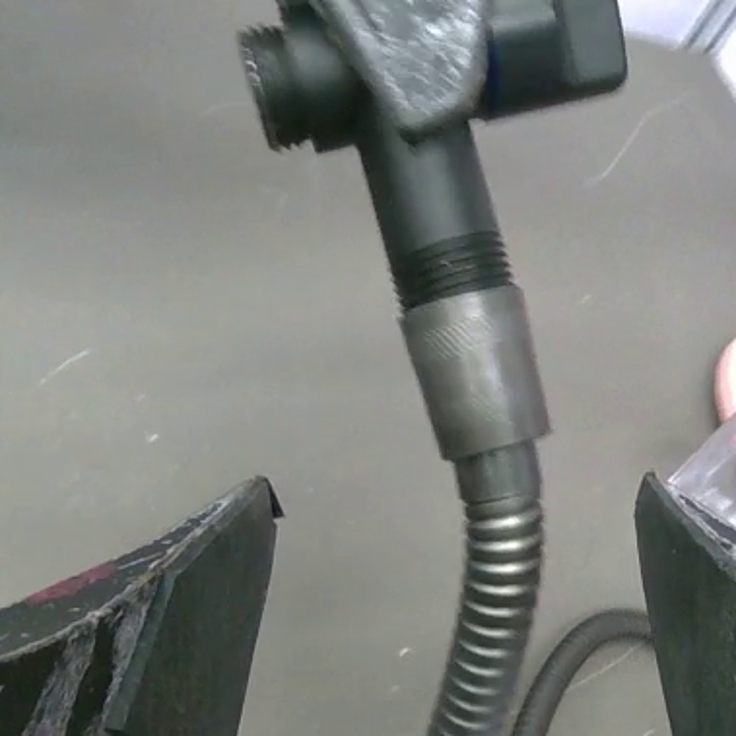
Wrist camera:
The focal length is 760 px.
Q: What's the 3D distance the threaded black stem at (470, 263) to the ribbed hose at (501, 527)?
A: about 2 in
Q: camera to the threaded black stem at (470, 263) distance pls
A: about 5 in
